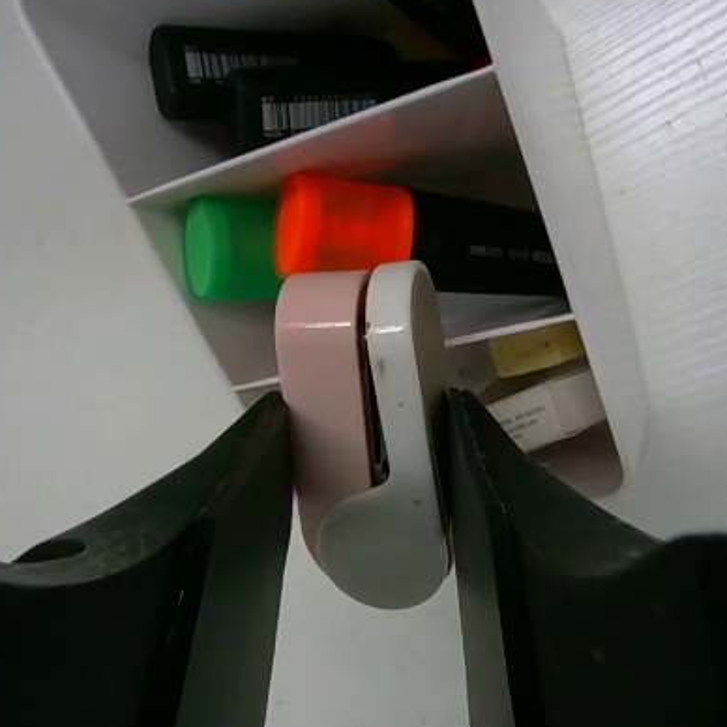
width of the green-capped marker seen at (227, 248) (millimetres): 22
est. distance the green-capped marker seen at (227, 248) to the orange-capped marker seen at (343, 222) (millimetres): 29
